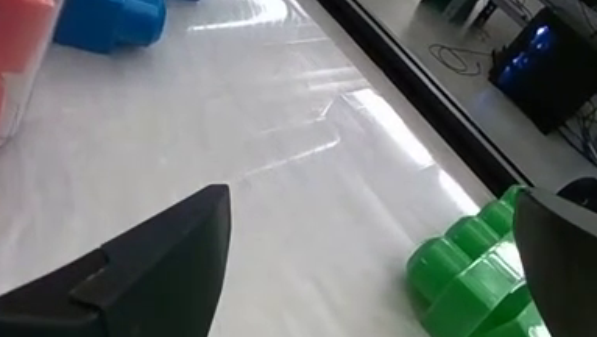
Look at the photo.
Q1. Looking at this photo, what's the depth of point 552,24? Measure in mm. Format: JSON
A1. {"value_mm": 2498}

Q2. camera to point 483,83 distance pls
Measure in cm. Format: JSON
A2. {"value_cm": 268.2}

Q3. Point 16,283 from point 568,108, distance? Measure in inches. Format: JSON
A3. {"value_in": 113.8}

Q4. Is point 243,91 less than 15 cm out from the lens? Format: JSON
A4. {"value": false}

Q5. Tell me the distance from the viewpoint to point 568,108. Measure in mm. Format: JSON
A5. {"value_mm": 2589}

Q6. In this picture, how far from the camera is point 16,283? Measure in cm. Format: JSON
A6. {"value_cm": 16.7}

